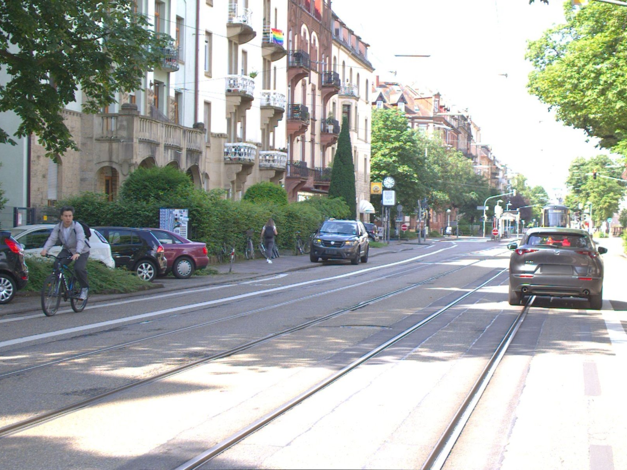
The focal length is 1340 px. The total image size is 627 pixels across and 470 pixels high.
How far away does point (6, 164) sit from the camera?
44.9 metres

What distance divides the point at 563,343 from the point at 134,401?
26.3 feet

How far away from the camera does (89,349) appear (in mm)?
15676

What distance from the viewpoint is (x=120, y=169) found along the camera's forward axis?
5211cm

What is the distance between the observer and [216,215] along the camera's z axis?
44.0m

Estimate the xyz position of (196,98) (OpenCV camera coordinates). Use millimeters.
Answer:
(-5473, -6370, 63009)

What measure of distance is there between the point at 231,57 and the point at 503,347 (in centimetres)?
5318

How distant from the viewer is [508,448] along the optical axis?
919cm

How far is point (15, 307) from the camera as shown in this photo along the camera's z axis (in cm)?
2320

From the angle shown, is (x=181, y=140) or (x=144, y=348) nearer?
(x=144, y=348)

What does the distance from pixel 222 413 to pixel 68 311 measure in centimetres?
1266

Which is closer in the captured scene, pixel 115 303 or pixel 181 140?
pixel 115 303

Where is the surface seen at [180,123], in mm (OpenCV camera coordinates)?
(-5306, -4444, 53657)

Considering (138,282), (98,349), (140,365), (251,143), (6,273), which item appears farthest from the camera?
(251,143)

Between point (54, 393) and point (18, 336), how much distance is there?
6330 millimetres

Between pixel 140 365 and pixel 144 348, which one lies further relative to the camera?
pixel 144 348

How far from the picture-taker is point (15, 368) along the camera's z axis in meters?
13.6

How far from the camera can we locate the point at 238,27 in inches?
2714

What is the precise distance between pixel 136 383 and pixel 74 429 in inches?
114

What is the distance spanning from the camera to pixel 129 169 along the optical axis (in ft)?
163

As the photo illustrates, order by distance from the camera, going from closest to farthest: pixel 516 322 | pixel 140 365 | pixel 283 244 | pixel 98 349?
pixel 140 365 < pixel 98 349 < pixel 516 322 < pixel 283 244

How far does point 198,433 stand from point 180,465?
1295 millimetres

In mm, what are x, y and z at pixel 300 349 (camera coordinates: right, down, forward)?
(-152, 1353, 15990)
